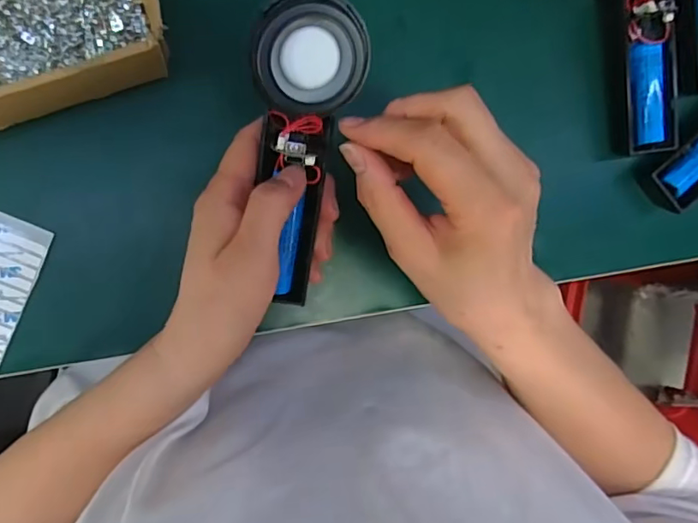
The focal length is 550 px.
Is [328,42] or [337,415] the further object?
[337,415]

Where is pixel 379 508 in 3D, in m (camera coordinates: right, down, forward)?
(0.012, 0.108, 0.247)

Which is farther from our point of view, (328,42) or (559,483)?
(559,483)

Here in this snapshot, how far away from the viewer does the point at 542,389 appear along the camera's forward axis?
324 mm

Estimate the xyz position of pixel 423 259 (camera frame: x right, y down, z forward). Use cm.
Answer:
(3.5, -0.1, 27.3)

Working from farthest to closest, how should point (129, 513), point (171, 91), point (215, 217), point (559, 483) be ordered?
1. point (171, 91)
2. point (559, 483)
3. point (215, 217)
4. point (129, 513)

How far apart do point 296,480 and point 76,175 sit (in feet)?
0.73

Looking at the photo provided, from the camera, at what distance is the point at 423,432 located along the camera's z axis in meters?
0.29

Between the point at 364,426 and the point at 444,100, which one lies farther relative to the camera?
the point at 364,426

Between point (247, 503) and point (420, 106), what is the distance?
0.20 meters

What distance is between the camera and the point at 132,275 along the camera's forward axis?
0.34 meters

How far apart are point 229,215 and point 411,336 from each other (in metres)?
0.18

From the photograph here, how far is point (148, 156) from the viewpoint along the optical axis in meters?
0.33

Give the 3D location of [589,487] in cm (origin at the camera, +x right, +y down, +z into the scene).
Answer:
(11.8, 11.2, 29.4)

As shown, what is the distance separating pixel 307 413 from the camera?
12.28 inches

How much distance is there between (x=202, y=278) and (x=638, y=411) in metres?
0.26

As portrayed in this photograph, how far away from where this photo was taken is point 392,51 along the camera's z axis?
373 mm

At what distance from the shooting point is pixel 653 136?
1.320 feet

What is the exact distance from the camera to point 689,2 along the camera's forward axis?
0.40 metres

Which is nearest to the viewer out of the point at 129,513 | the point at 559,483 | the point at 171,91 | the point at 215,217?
the point at 129,513

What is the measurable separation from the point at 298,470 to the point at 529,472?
0.377 feet

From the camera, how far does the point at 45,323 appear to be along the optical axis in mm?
323

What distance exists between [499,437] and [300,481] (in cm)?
11.1
